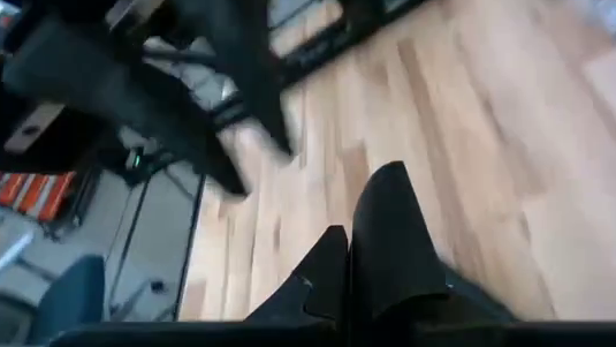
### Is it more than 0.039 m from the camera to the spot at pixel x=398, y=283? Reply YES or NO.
YES

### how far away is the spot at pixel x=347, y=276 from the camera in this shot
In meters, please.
about 0.075 m

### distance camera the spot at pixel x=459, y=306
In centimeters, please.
about 6.1 cm

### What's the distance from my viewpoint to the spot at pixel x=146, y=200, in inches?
about 109.3 in

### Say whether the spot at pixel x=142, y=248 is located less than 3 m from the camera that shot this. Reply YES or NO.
YES

